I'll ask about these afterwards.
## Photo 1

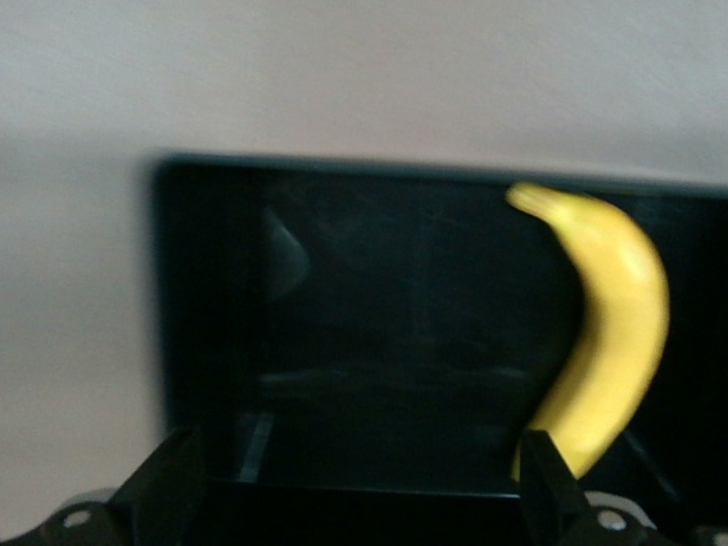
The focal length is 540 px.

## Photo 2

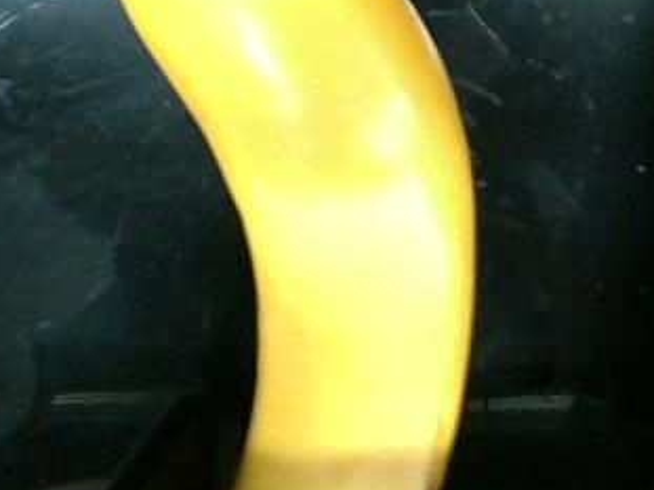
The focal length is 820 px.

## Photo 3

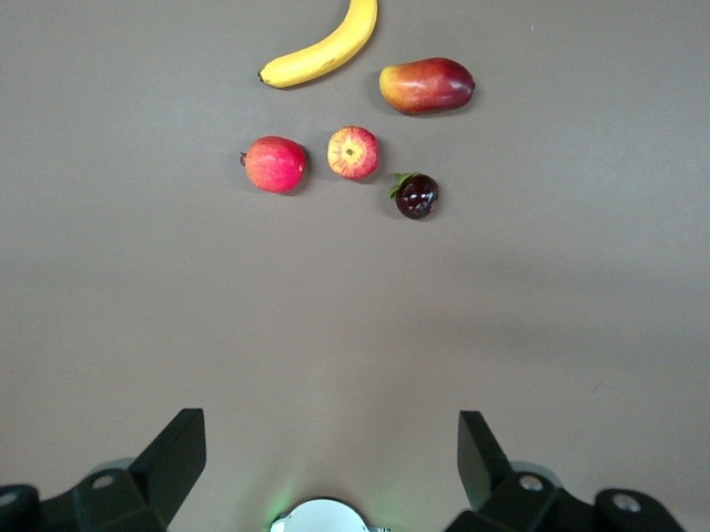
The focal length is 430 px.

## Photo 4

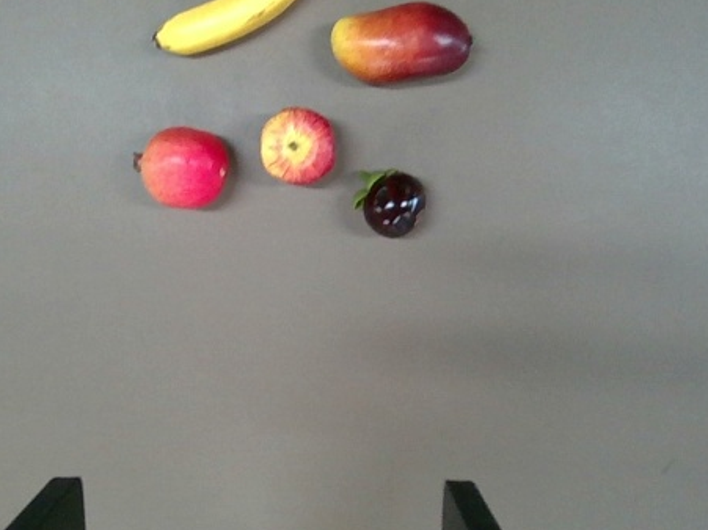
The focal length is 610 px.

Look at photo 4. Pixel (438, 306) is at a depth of 62.7 centimeters.
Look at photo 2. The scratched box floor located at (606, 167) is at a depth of 15.2 centimeters.
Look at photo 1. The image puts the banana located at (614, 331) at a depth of 28.6 centimeters.
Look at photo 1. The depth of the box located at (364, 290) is 32.4 centimeters.
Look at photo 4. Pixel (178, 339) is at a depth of 62.9 centimeters.
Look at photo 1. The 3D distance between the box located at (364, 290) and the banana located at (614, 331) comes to 14.4 centimeters.
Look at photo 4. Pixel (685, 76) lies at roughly 59.5 centimeters from the camera.
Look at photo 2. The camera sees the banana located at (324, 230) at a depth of 11.9 centimeters.
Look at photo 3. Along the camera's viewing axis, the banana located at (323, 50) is 56.0 centimeters out.
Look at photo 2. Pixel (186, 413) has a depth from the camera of 15.8 centimeters.
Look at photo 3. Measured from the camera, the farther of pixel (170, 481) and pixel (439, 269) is pixel (439, 269).
